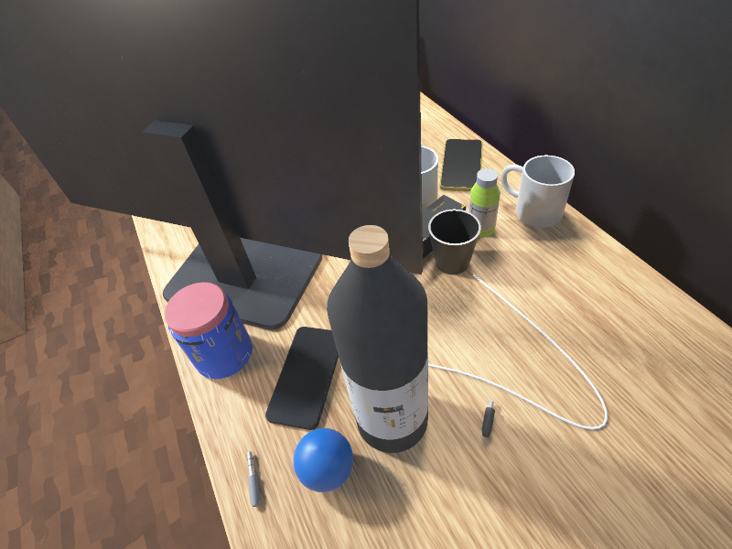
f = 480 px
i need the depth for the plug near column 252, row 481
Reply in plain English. That's 0.551 m.
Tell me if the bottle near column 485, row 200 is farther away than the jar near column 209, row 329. Yes
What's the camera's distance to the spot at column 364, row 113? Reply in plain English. The spot at column 364, row 113 sits about 0.465 m away.
